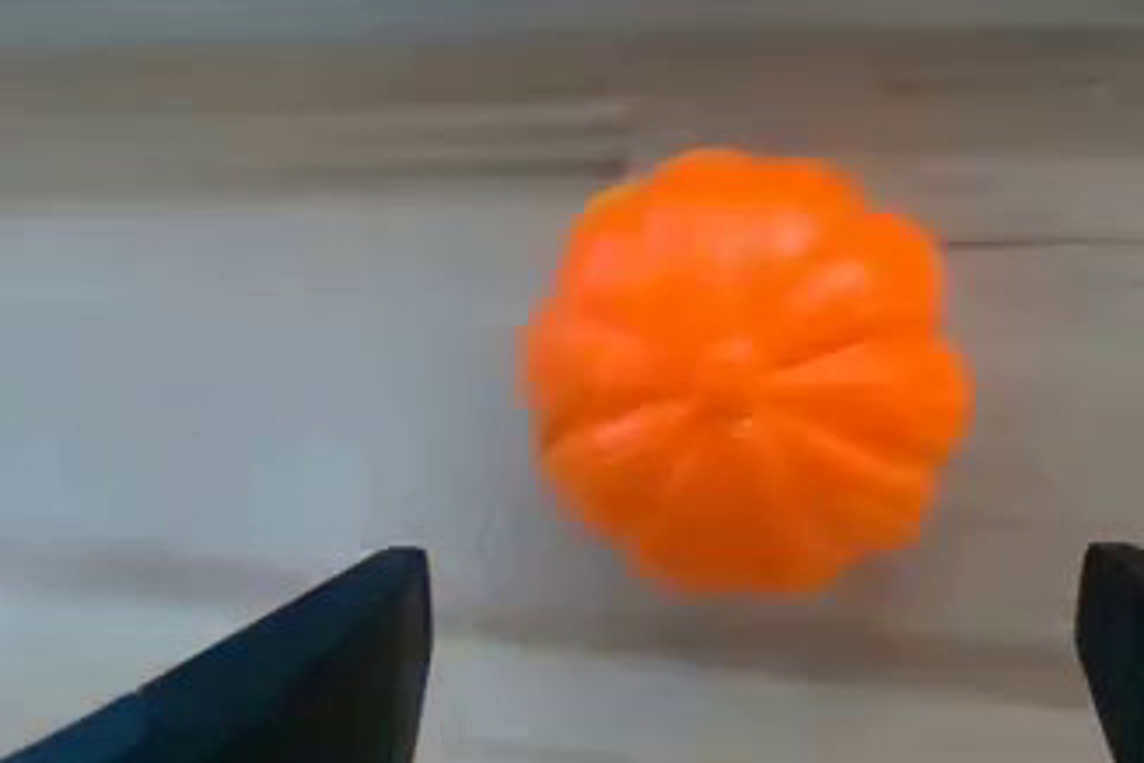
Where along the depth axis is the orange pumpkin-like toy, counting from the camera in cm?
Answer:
12 cm
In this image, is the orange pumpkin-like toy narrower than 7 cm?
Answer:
yes
